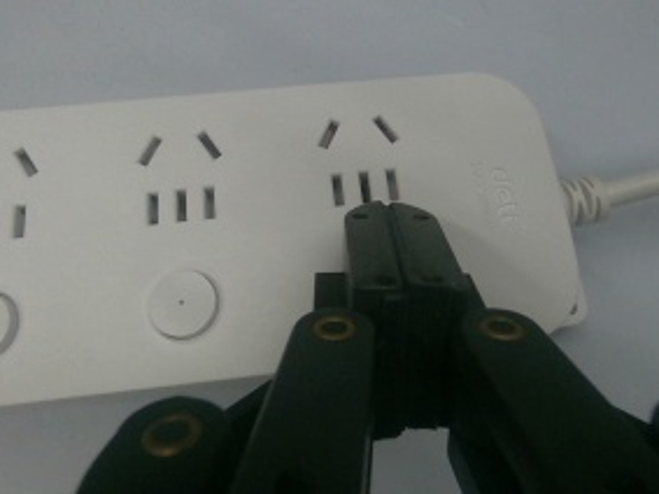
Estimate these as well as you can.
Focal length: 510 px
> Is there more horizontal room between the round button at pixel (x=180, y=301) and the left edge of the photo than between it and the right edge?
no
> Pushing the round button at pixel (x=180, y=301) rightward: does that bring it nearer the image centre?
yes
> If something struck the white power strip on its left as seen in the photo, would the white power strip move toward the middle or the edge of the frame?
the middle
